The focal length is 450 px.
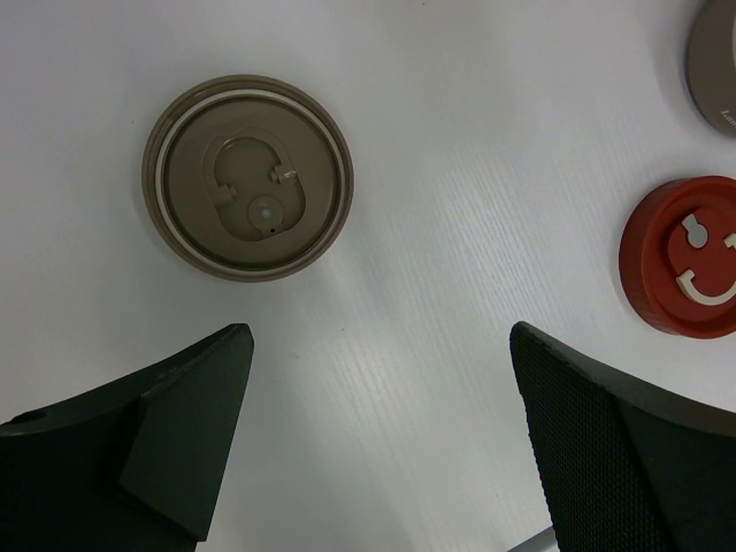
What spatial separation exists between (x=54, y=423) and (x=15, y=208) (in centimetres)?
23.4

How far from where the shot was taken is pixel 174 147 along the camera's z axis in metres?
0.247

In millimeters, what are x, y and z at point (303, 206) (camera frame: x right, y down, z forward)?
(-42, -41, 264)

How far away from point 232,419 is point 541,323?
0.756ft

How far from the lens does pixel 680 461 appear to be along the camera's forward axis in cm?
6.4

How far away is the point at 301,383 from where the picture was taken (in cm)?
27.6

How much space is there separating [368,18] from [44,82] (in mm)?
185

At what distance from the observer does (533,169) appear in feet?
0.971

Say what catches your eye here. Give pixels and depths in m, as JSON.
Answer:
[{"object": "red lid", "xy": [684, 257], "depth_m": 0.304}, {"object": "brown lid", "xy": [247, 177], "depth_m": 0.258}]

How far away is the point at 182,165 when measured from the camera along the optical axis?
0.249m

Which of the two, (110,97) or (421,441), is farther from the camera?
(421,441)

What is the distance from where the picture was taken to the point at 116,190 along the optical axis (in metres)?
0.250

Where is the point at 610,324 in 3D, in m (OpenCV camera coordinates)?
(0.166, 0.034, 0.314)

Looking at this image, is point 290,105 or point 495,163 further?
point 495,163

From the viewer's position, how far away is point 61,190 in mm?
245

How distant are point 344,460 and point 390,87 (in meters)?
0.234

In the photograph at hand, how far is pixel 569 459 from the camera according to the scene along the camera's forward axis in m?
0.103

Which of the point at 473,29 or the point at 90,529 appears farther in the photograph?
the point at 473,29
